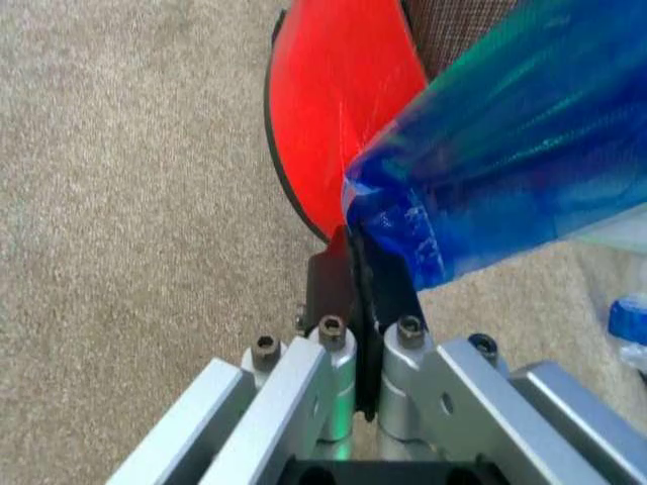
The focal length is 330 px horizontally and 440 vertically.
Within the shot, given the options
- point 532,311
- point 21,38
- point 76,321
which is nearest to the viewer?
point 76,321

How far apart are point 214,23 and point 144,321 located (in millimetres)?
273

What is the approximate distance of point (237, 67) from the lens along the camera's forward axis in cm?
38.8

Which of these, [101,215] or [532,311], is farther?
[532,311]

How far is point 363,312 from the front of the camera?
10.2 cm

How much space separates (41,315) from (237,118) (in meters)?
0.228

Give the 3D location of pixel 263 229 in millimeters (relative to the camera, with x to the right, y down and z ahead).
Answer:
(-61, -13, 350)

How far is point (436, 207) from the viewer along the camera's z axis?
119mm

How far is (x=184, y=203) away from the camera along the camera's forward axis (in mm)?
328

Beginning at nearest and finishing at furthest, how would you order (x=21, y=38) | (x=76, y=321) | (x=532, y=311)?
(x=76, y=321)
(x=21, y=38)
(x=532, y=311)

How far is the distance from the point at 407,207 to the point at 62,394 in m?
0.288

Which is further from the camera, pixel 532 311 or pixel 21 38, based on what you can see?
pixel 532 311

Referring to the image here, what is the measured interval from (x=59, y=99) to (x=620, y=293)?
0.783 metres

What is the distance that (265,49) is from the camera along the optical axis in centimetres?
40.9

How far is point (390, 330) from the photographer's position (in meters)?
0.092

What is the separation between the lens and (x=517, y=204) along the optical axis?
105 millimetres

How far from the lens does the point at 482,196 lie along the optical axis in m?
0.110

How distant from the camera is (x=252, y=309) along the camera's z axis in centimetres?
32.4

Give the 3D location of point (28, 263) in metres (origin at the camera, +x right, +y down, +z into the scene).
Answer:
(-0.243, 0.011, 0.270)

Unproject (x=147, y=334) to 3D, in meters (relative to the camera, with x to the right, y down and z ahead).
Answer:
(-0.153, 0.059, 0.287)

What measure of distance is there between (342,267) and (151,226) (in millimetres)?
260

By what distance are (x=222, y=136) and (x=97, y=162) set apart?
120 mm

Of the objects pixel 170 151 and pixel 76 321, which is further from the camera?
pixel 170 151
